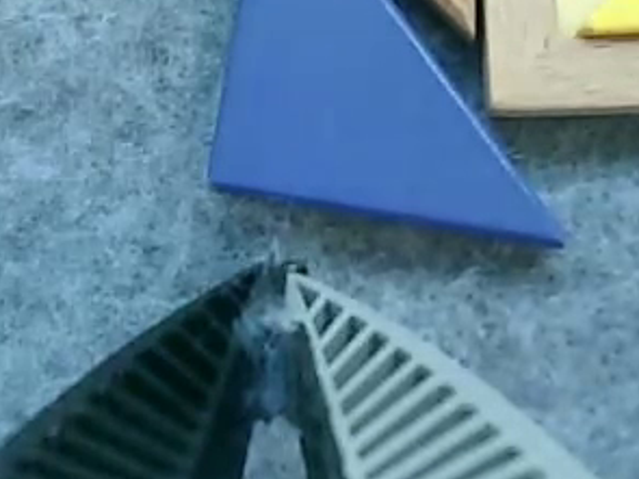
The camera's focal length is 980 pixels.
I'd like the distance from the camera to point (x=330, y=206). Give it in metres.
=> 0.124 m
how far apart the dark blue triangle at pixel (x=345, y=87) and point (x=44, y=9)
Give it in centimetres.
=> 4.6 cm
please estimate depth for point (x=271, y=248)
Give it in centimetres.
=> 13.3 cm
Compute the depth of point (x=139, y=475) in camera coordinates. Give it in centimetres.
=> 9.3 cm
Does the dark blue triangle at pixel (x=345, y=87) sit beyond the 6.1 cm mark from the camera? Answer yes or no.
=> Yes
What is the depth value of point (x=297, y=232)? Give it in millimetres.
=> 133 mm
